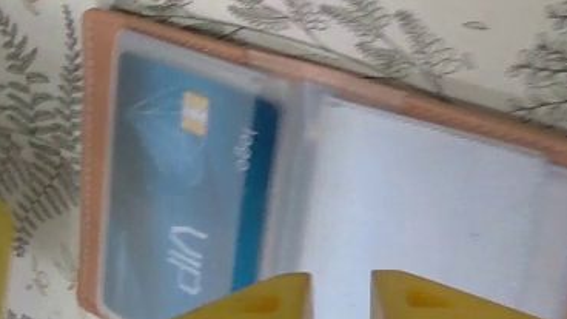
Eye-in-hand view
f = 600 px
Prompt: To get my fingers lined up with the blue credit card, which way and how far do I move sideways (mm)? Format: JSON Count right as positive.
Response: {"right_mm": -39}

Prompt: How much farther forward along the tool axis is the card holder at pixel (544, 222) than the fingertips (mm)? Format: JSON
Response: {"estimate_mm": 36}

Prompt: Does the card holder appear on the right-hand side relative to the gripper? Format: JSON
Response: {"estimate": true}

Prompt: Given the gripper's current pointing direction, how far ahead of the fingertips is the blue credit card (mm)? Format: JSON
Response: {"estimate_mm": 71}

